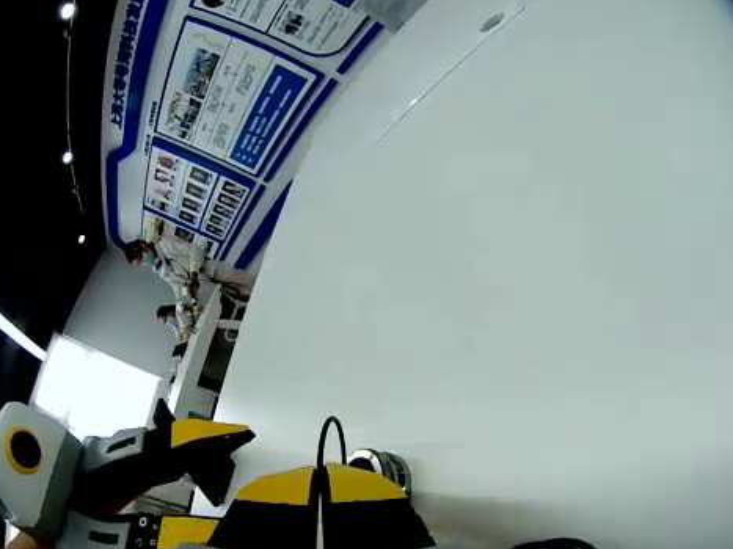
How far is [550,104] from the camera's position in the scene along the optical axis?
171 mm

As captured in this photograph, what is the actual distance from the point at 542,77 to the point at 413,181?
0.149 metres

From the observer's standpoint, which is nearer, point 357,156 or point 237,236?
point 357,156

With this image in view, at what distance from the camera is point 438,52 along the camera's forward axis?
39.3 centimetres

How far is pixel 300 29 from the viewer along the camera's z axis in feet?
5.317

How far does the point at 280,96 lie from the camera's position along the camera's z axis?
2.044 metres

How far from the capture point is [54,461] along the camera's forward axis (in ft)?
0.323

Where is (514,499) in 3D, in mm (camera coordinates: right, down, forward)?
(59, 81, 95)

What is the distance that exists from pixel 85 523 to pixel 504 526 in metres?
0.207

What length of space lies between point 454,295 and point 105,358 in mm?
4254

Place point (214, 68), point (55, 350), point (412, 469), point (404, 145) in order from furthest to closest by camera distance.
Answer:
point (55, 350) → point (214, 68) → point (404, 145) → point (412, 469)

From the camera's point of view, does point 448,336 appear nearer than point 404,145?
Yes

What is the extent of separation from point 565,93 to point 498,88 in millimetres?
82

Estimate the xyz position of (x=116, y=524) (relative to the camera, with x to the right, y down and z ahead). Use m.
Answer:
(-0.122, 0.125, 0.094)

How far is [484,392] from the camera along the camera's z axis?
135 mm

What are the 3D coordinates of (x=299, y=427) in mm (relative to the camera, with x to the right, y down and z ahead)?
(-56, 131, 259)

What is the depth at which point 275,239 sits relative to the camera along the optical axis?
769 mm

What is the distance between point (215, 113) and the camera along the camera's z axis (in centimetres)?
213.7

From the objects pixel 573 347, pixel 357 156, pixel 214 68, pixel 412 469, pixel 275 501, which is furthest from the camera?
pixel 214 68

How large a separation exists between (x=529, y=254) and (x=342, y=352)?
0.166 metres

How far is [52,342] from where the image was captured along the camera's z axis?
2.578 meters

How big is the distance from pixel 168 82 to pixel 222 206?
138.8cm
